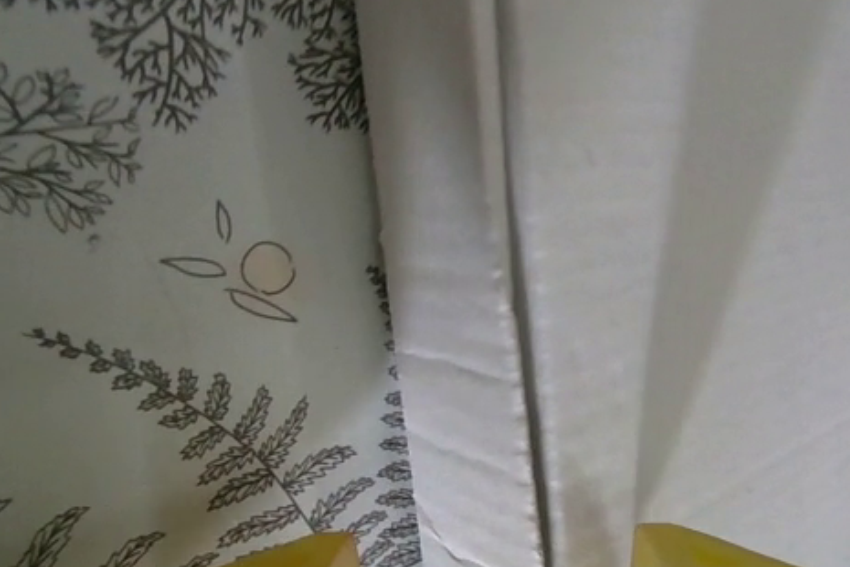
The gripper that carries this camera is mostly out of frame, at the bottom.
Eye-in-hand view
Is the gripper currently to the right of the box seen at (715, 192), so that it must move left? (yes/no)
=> No.
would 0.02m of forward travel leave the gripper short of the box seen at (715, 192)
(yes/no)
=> Yes.
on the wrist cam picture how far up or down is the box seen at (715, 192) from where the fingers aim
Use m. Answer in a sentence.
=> That's 0.040m up, gripper frame.
